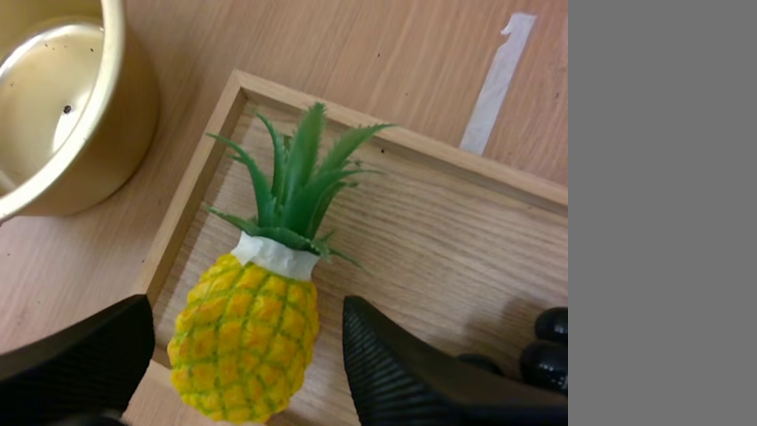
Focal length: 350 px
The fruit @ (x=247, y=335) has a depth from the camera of 12.4cm.
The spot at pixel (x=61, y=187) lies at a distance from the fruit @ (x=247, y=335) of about 11.4cm.
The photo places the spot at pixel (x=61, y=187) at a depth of 16.1cm.
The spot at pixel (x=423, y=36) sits 19.2cm from the camera.
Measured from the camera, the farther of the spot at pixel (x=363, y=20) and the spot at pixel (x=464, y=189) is the spot at pixel (x=363, y=20).
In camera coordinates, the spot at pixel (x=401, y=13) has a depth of 19.6cm.
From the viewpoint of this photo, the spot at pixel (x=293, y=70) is 20.3cm away.
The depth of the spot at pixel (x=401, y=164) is 17.7cm.
